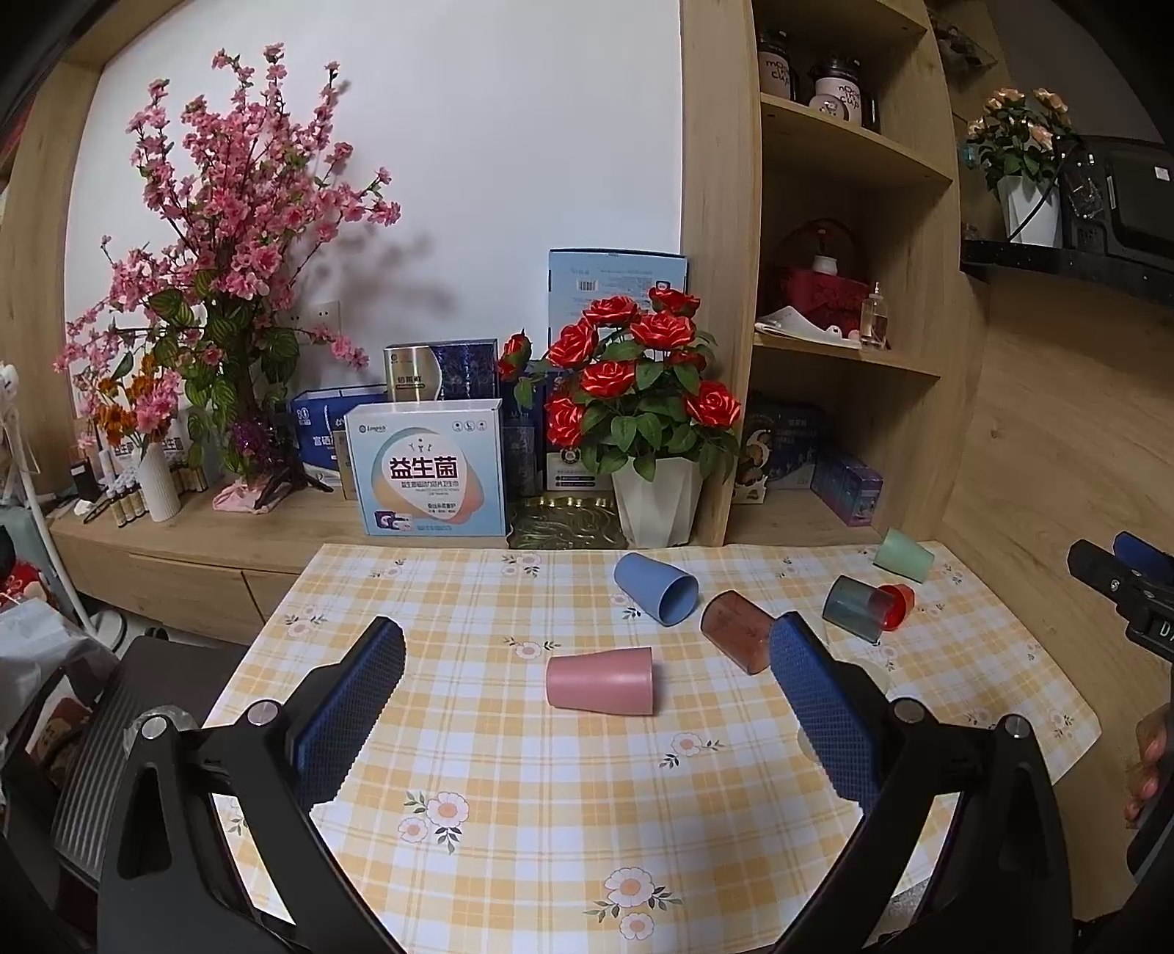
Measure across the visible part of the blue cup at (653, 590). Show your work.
True size ≈ 7.0 cm
Endpoints: (641, 610), (671, 565)
Size in the image = √((671 − 641)² + (610 − 565)²) = 54 px
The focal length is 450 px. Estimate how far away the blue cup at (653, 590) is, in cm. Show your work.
Depth = focal length × true size ÷ size in the image = 450 × 7.0 ÷ 54 = 58.3 cm
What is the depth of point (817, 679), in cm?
8.3
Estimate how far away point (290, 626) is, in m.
0.509
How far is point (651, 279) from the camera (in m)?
0.817
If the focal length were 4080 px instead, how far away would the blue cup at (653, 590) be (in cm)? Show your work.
Depth = focal length × true size ÷ size in the image = 4080 × 7.0 ÷ 54 = 528.9 cm
